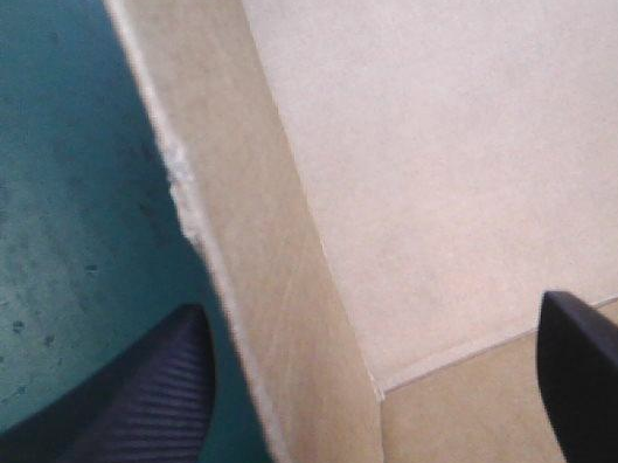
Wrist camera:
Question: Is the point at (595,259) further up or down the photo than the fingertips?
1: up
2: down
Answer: 1: up

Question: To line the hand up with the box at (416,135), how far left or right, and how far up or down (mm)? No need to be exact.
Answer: Right by 17 millimetres, up by 16 millimetres

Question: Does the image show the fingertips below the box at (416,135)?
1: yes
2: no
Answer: 1: yes

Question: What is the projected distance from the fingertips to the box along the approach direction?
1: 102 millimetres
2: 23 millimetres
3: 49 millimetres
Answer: 1: 102 millimetres

